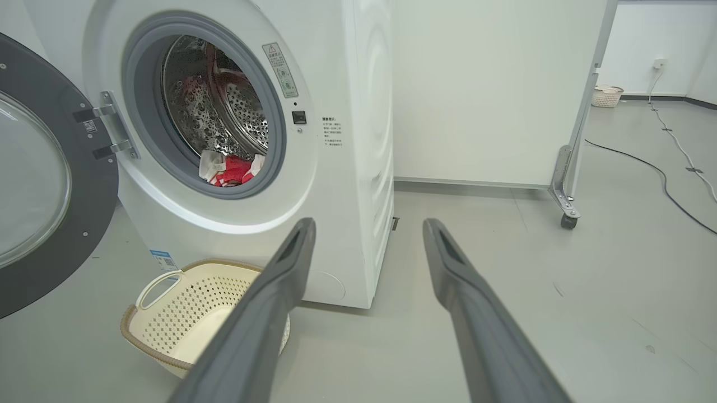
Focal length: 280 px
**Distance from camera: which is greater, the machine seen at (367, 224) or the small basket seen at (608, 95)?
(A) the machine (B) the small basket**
(B) the small basket

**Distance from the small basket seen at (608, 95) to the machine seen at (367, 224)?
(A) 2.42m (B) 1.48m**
(A) 2.42m

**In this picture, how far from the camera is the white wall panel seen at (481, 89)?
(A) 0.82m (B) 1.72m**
(A) 0.82m

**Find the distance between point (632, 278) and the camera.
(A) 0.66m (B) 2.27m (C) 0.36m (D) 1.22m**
(A) 0.66m

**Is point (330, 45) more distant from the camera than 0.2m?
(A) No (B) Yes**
(B) Yes

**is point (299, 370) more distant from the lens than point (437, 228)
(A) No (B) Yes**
(B) Yes

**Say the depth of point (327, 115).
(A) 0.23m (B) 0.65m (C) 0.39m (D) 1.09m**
(C) 0.39m

